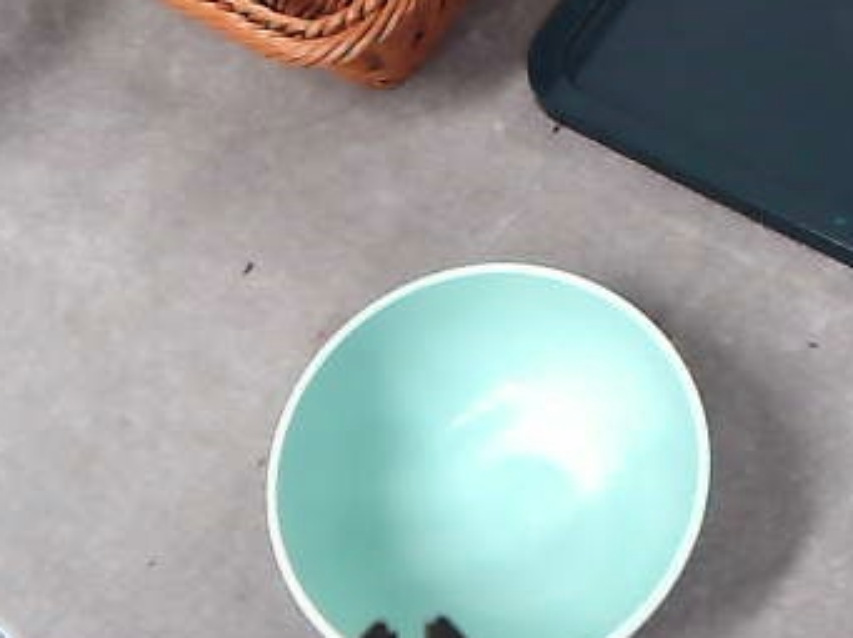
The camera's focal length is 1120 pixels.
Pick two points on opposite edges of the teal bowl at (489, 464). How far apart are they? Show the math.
Physical size: about 12.1 cm
Edge pixels: (268, 476), (706, 476)
Size in pixels = 706 - 268 = 438 px
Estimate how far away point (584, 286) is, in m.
0.301
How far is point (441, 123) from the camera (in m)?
0.411
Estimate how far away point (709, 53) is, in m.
0.384
